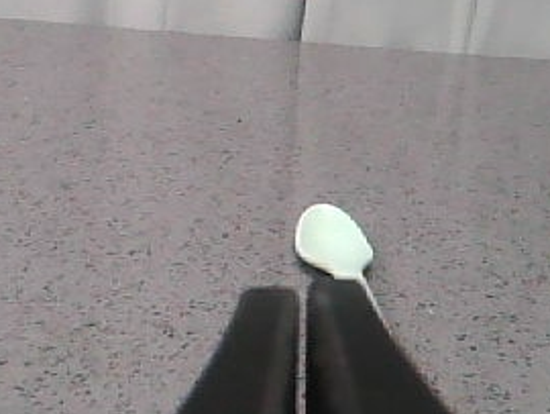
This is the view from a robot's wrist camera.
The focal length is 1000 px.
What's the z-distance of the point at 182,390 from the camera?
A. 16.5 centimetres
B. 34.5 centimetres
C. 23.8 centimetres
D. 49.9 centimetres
B. 34.5 centimetres
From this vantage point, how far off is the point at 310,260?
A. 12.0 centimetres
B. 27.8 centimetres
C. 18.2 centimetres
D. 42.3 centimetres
D. 42.3 centimetres
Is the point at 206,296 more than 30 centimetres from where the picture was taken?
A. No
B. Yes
B. Yes
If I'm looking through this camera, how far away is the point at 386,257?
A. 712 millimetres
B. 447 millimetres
B. 447 millimetres
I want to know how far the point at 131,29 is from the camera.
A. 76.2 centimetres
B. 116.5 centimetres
A. 76.2 centimetres
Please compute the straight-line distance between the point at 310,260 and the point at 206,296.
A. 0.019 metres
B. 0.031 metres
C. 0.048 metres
C. 0.048 metres
